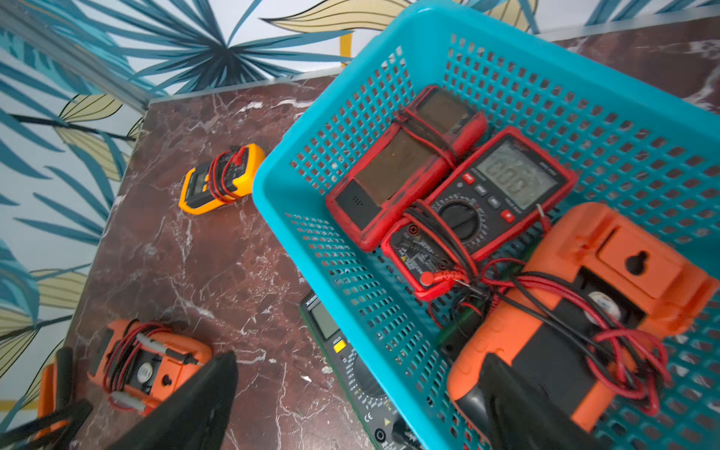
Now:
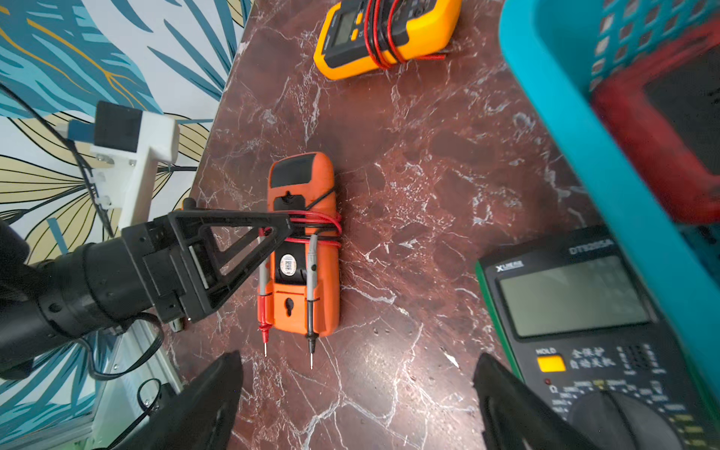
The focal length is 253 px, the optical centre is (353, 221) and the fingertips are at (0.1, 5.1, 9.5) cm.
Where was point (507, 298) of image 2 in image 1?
[317, 319]
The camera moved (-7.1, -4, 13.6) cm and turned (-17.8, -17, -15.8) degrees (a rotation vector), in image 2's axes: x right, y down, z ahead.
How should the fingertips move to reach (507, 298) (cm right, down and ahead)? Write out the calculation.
In image 1: (317, 319)
Lens distortion: small
Without the rotation = (317, 319) rotated by (17.8, 17, 15.8) degrees = (379, 234)
Shift in x = 379 − 507 = -128 px
Pixels from centre = 379 − 353 = 26 px
Depth = (focal length × move right − pixels from centre × move ahead) ÷ shift = (253 × (-7.1) − 26 × 13.6) ÷ (-128) = (-1796.3 − 353.6) ÷ (-128) = -2149.9 ÷ (-128) = 16.8 cm
Right of the camera ≈ 10.3 cm
Down from the camera ≈ 4.7 cm
From the fingertips = (right, down, depth) − fingertips = (10.3, 4.7, 16.8) − (0.1, 5.1, 9.5) = (10.2, -0.4, 7.3) cm
Between the fingers? no
